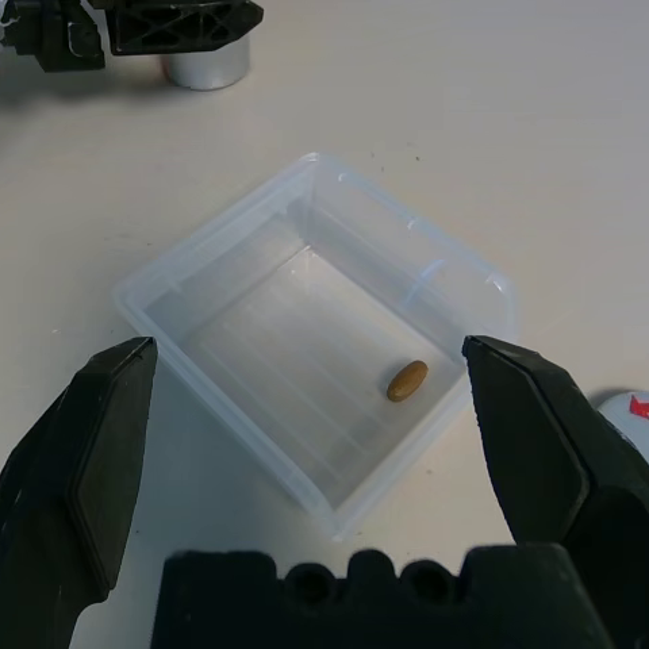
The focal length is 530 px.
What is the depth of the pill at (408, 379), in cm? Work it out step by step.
Physical span ≈ 2.1 cm
Opposite edges: (388, 399), (425, 363)
Apparent span = √((425 − 388)² + (399 − 363)²) = 52 px
Depth = focal length × physical span / apparent span = 530 × 2.1 / 52 = 21.4 cm
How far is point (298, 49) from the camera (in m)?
0.35
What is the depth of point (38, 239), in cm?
26.2
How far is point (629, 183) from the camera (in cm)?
27.8
